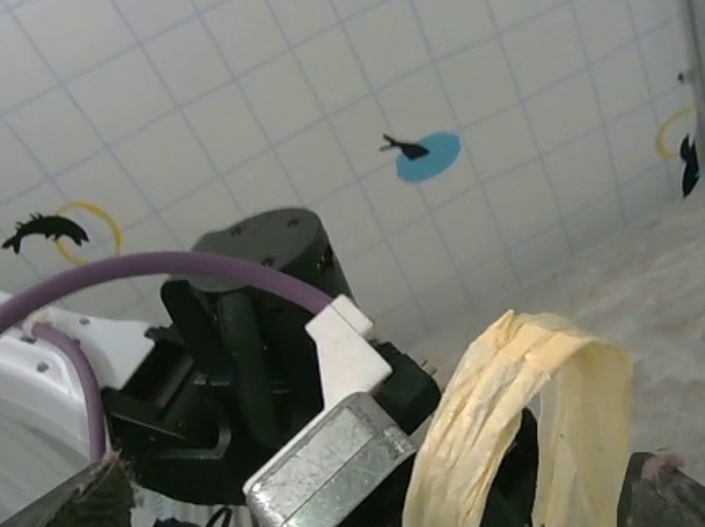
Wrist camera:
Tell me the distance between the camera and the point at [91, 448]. around 0.290 m
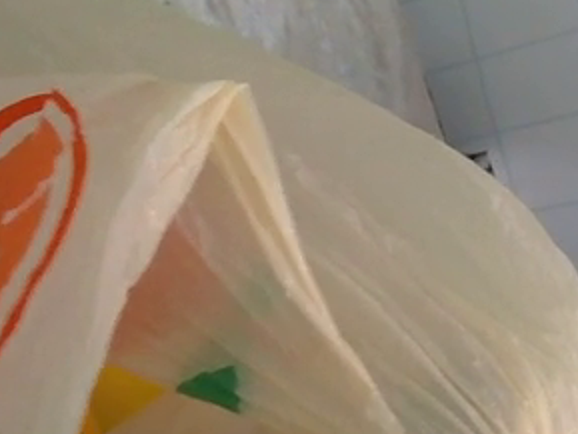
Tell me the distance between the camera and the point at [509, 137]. around 0.715 m
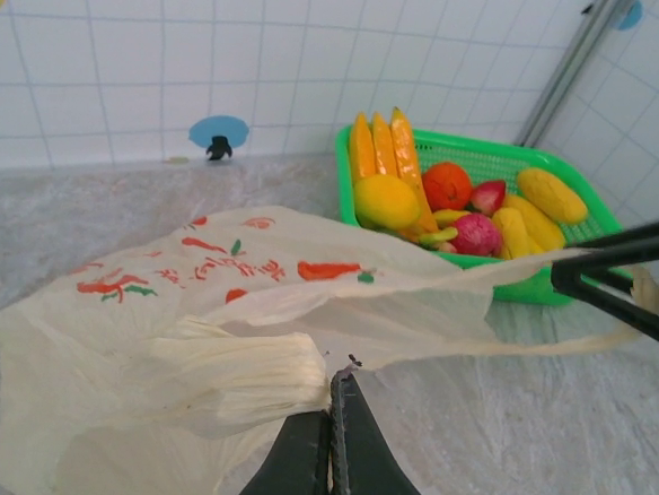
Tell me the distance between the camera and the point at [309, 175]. around 0.685 m
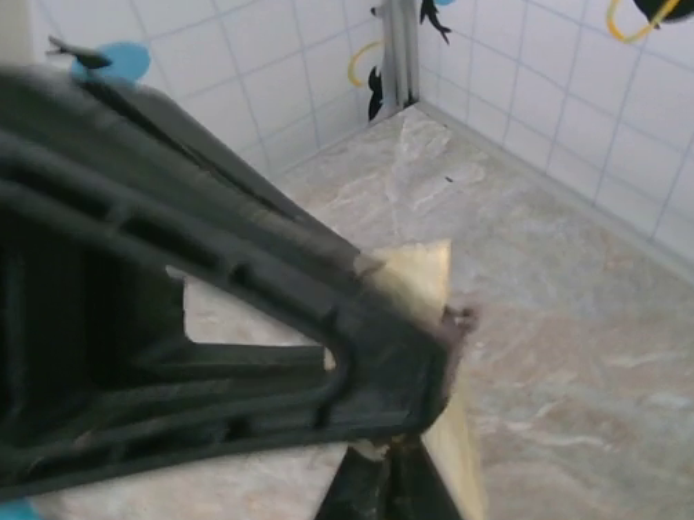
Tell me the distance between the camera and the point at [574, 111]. around 0.593 m
